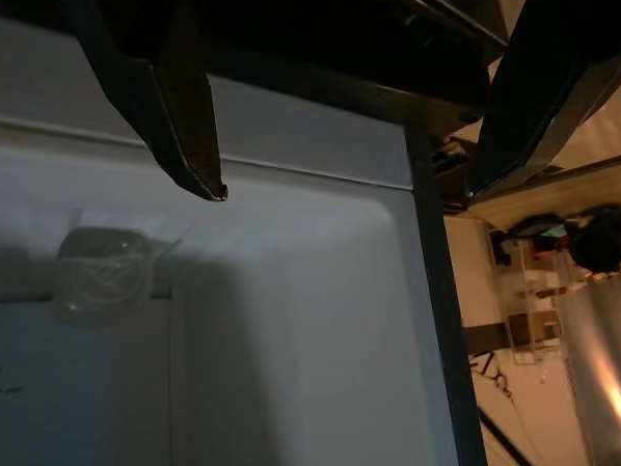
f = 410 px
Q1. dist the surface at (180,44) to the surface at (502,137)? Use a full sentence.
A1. The distance separating the surface at (180,44) and the surface at (502,137) is roughly 68 millimeters.

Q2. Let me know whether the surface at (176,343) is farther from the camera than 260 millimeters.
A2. Yes.

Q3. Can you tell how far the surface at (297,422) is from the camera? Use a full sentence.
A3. The distance between the lens and the surface at (297,422) is 279 millimeters.

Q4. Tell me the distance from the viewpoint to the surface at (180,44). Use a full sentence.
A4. By my estimate, the surface at (180,44) is 73 millimeters from the camera.

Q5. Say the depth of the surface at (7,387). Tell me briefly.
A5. The surface at (7,387) sits 332 millimeters from the camera.

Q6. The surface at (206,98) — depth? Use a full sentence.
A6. From the viewpoint of this photo, the surface at (206,98) is 90 millimeters away.

